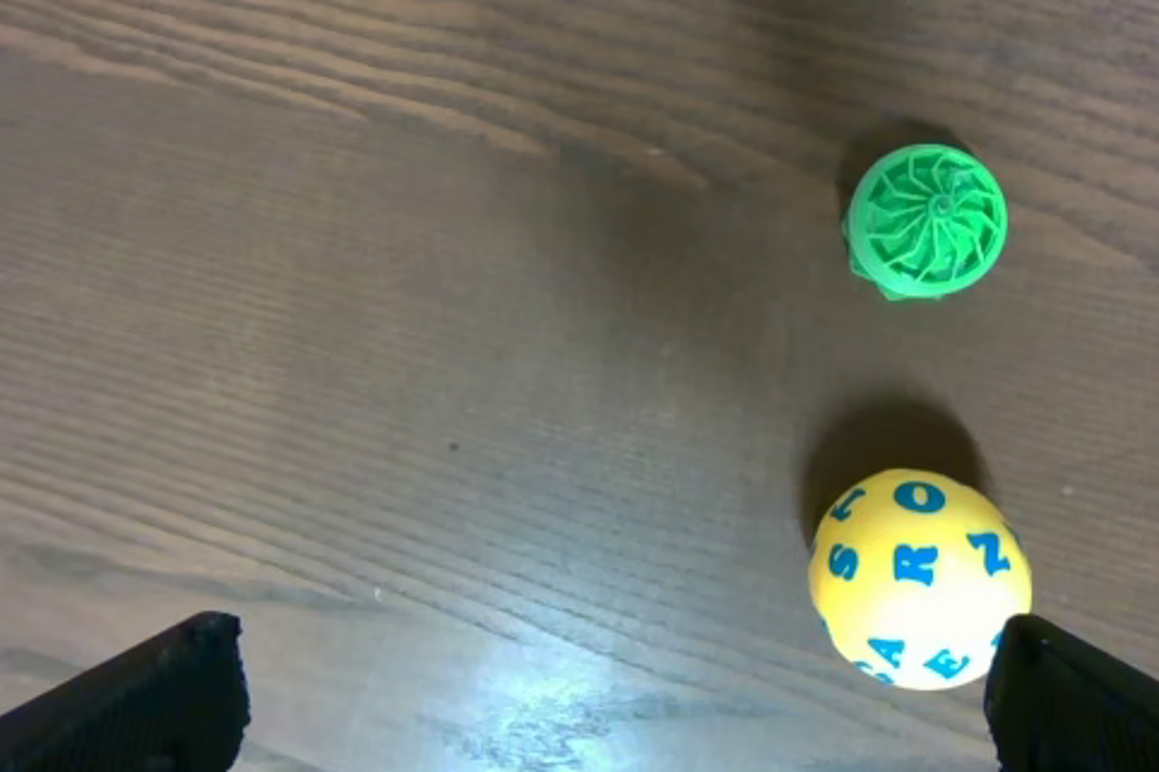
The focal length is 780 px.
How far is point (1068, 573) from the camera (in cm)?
27.5
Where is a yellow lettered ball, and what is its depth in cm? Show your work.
Position in the image: (917, 571)
Edge pixels: (856, 665), (974, 492)
Apparent span = sqrt((974 - 856)^2 + (665 - 492)^2) = 209 px
Actual span: about 6.2 cm
Distance from the camera = focal length * actual span / apparent span = 780 * 6.2 / 209 = 23.1 cm
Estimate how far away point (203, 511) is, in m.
0.300
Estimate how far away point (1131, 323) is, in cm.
27.8
